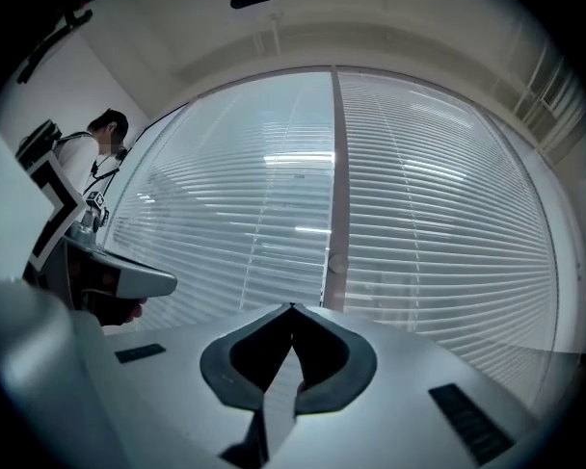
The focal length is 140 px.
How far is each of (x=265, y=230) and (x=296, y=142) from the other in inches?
10.58

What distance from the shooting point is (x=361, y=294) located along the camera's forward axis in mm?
212

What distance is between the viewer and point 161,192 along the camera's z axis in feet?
1.337

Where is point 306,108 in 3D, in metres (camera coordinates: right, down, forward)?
(0.049, -0.453, 0.423)

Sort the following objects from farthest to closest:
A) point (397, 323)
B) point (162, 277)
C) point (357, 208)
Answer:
point (357, 208), point (397, 323), point (162, 277)

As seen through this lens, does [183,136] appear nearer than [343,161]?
No

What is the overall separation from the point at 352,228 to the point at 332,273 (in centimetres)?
8.6

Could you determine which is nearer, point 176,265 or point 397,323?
point 397,323

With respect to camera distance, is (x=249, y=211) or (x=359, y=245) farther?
(x=249, y=211)

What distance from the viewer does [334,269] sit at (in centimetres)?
23.1

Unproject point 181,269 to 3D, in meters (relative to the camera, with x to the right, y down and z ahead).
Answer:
(-0.268, 0.085, 0.296)

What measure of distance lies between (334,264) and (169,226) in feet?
1.475

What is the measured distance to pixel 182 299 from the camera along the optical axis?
0.269 m

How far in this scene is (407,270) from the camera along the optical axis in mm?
210

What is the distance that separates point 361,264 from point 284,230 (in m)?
0.154

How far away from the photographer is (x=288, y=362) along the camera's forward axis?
0.635 feet

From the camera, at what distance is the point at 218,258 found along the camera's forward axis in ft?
0.955

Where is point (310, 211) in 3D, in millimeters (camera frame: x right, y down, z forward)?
(36, -47, 290)

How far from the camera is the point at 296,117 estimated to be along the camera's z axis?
40.9 centimetres

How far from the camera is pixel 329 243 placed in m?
0.260

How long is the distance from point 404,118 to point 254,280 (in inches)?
25.43

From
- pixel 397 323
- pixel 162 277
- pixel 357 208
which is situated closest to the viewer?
pixel 162 277

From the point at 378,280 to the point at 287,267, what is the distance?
158 mm
